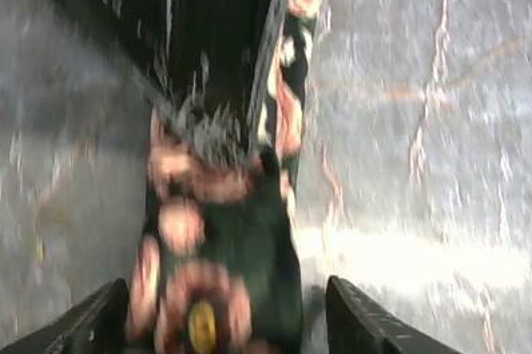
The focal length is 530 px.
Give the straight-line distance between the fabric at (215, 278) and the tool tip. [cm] About 4.1 cm.
